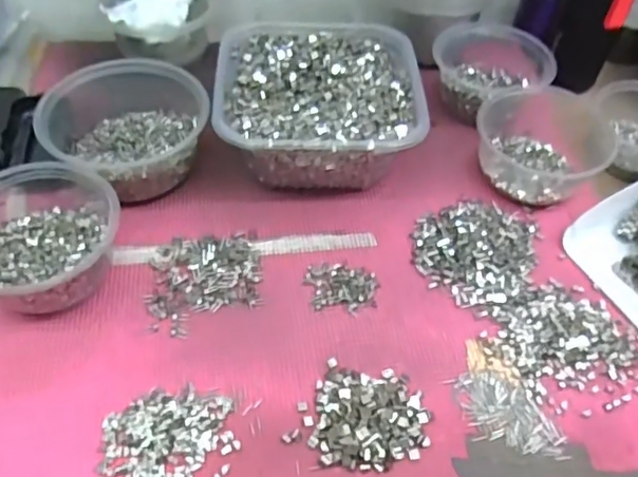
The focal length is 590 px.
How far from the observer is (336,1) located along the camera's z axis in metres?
0.600

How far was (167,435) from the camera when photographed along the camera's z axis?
0.371m

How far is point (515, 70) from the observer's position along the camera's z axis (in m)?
0.598

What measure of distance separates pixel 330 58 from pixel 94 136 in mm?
221

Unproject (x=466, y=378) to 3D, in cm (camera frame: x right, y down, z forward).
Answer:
(10.1, 9.6, 41.0)

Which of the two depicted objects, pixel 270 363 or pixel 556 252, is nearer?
pixel 270 363

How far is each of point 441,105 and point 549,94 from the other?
0.102 meters

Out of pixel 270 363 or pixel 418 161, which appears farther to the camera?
pixel 418 161

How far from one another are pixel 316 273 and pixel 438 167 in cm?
16.8

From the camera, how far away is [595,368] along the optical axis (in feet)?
1.367

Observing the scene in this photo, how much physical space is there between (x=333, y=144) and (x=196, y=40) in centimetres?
24.2

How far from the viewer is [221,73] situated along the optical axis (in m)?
0.501

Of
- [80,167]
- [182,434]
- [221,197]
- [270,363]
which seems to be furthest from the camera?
[221,197]

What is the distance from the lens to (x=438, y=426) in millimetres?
385

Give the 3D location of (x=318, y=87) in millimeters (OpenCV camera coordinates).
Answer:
(0, -137, 537)

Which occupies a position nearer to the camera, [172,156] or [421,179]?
[172,156]

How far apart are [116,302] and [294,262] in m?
0.135

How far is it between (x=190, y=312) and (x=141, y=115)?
214mm

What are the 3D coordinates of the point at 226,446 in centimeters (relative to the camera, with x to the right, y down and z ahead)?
(-5.8, 13.0, 37.0)

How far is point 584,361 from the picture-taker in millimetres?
418

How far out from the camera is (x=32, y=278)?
382 millimetres

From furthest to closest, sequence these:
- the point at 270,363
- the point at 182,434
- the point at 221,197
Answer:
the point at 221,197 > the point at 270,363 > the point at 182,434

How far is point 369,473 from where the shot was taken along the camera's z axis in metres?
0.365
